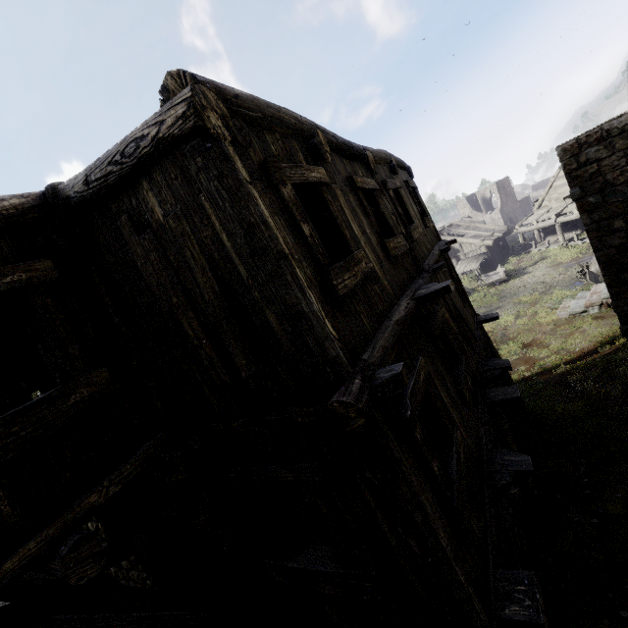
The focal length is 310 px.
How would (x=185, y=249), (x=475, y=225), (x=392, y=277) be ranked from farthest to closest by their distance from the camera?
(x=475, y=225), (x=392, y=277), (x=185, y=249)

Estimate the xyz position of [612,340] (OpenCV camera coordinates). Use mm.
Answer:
(11954, 1080, 12562)

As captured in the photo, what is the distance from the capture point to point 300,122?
392cm

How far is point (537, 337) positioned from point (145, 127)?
1955 cm

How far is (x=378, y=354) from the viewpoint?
117 inches

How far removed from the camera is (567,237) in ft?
94.9

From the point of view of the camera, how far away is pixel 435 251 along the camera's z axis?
8.16 meters

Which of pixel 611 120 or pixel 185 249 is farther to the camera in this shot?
pixel 611 120

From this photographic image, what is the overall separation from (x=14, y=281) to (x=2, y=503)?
188 centimetres

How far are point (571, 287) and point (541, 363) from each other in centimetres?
896

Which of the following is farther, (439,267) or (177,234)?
(439,267)

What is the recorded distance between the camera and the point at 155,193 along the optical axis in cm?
287

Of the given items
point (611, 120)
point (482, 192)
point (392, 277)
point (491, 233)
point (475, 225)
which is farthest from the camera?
point (482, 192)

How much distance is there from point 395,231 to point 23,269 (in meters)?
5.34

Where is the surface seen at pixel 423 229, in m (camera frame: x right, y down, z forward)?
(2.93, -2.27, 8.41)

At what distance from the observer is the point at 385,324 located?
144 inches

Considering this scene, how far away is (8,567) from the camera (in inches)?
86.8

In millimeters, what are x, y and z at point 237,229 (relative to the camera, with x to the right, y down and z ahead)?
(-605, -675, 2496)

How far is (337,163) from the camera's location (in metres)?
4.81

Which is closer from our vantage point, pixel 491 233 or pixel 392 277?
pixel 392 277

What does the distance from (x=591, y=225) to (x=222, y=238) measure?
897 centimetres

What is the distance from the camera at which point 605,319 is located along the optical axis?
46.8 ft

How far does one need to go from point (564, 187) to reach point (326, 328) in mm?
36404
